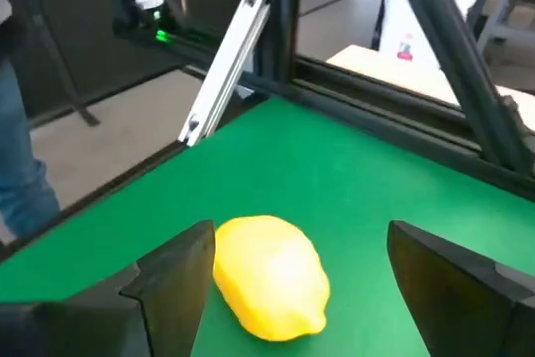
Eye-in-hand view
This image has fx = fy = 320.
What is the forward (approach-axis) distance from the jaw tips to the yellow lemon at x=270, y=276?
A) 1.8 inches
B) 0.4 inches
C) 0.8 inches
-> C
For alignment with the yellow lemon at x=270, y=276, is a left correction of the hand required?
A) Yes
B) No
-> A
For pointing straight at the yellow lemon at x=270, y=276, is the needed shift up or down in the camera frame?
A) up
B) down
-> B
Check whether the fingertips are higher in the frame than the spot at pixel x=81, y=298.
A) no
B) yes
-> B
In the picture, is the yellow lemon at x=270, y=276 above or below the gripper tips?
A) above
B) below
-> B
